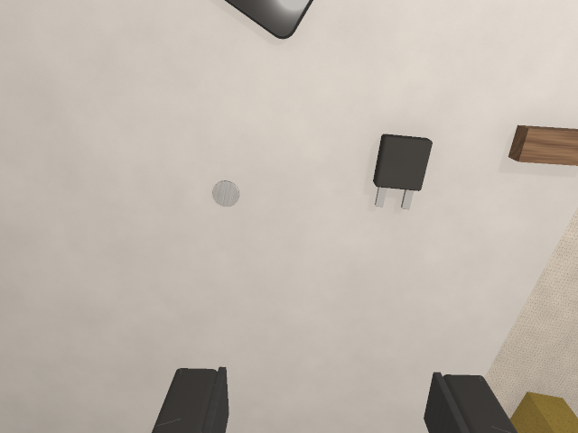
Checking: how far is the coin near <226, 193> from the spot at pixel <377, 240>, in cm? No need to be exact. 14 cm
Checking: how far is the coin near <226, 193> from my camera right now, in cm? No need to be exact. 31 cm
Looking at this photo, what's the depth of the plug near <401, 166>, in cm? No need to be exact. 28 cm
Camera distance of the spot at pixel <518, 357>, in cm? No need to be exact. 129 cm
